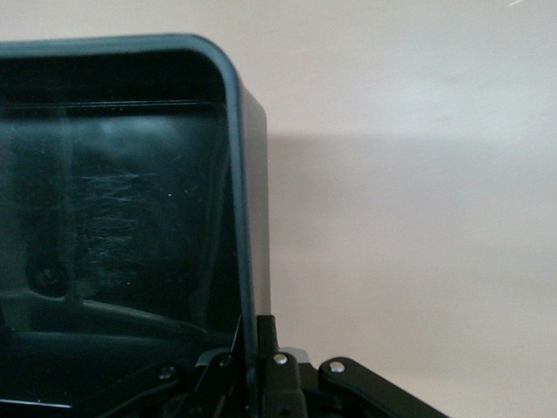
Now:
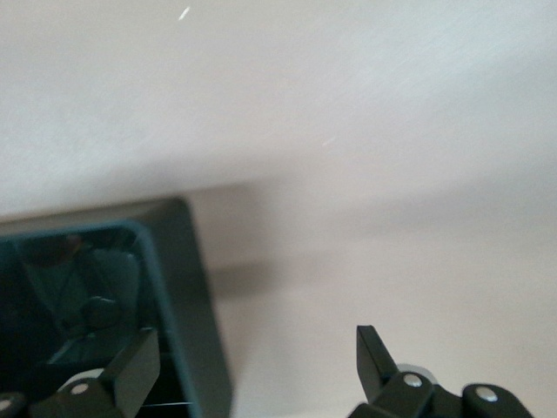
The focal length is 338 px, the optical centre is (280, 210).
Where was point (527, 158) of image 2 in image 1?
[375, 239]
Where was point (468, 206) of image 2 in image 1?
[326, 259]
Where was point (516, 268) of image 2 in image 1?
[348, 315]
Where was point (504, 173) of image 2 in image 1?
[356, 244]
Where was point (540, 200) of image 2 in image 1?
[376, 272]
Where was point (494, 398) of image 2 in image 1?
on the gripper
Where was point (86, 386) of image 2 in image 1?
on the gripper
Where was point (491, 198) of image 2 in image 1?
[343, 259]
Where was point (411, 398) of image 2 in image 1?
on the gripper
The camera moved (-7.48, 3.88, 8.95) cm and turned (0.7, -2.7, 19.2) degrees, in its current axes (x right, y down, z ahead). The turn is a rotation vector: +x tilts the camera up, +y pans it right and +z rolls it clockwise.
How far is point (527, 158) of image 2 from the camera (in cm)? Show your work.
In image 1: (375, 239)
Lens distortion: small
Corrected for the turn = (375, 239) rotated by (-0.7, 2.7, -19.2) degrees = (397, 207)
Shift in x = 397 − 527 = -130 px
Pixels from centre = 397 − 280 = 117 px
Depth = (focal length × move right − pixels from centre × move ahead) / shift = (338 × (-7.48) − 117 × 8.95) / (-130) = (-2528.24 − 1047.15) / (-130) = -3575.39 / (-130) = 27.5 cm
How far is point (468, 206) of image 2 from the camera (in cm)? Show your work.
In image 1: (326, 259)
Lens distortion: small
Corrected for the turn = (326, 259) rotated by (-0.7, 2.7, -19.2) degrees = (357, 243)
Shift in x = 357 − 468 = -111 px
Pixels from centre = 357 − 280 = 77 px
Depth = (focal length × move right − pixels from centre × move ahead) / shift = (338 × (-7.48) − 77 × 8.95) / (-111) = (-2528.24 − 689.15) / (-111) = -3217.39 / (-111) = 29.0 cm
